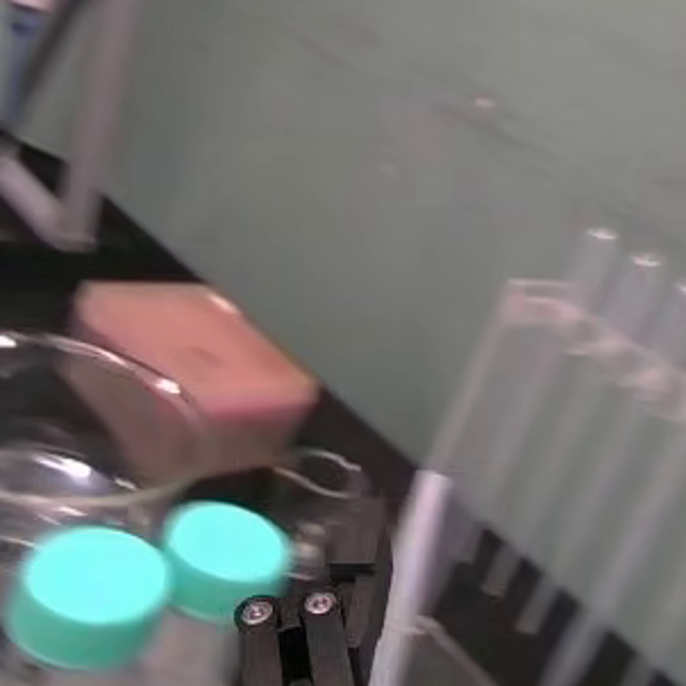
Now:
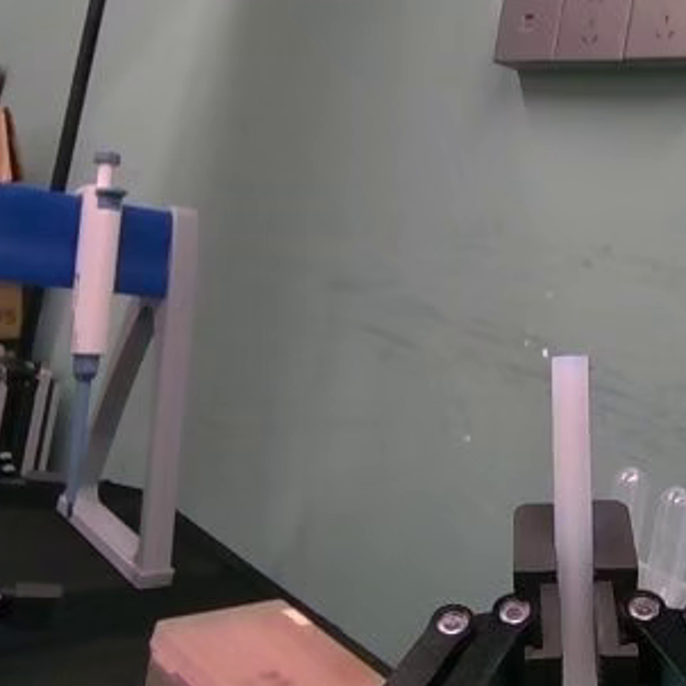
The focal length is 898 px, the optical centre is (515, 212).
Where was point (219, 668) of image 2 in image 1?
[151, 337]
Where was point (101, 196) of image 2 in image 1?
out of view
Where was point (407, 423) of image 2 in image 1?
[332, 144]
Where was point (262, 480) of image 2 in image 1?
[172, 171]
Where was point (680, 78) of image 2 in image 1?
out of view
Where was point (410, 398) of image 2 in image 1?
[338, 120]
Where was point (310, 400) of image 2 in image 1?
[233, 102]
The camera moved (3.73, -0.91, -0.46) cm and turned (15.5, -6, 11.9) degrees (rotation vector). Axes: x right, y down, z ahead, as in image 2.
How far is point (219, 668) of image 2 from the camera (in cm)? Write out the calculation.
Match in image 1: (151, 337)
Lens distortion: small
With the camera's turn undone = (151, 337) rotated by (-15.5, 6, -11.9) degrees = (290, 659)
Disparity in x = 290 - 219 = 71 px
Pixels from centre = 290 - 515 = -225 px
Depth = (focal length * move right - pixels from centre * move ahead) / disparity = (898 * 3.73 - (-225) * (-0.46)) / 71 = (3349.54 - 103.5) / 71 = 3246.04 / 71 = 45.7 cm
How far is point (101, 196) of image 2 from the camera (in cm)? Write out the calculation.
Match in image 1: out of view, so can't triangulate
Depth: about 62.6 cm
